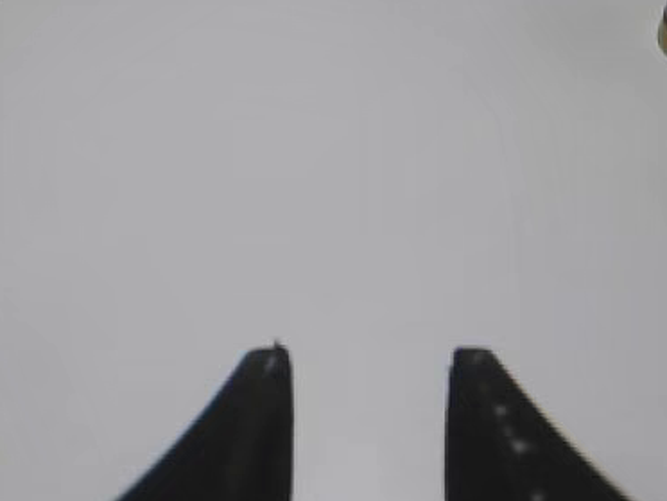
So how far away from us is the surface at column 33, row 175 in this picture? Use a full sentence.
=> In camera coordinates, the surface at column 33, row 175 has a depth of 40.4 centimetres.
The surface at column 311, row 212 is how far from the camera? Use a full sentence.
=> The estimated depth of the surface at column 311, row 212 from the camera is 38.1 centimetres.
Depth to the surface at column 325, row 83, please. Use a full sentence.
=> Along the camera's viewing axis, the surface at column 325, row 83 is 42.8 centimetres out.
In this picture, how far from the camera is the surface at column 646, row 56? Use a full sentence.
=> The surface at column 646, row 56 lies at roughly 42.5 centimetres from the camera.
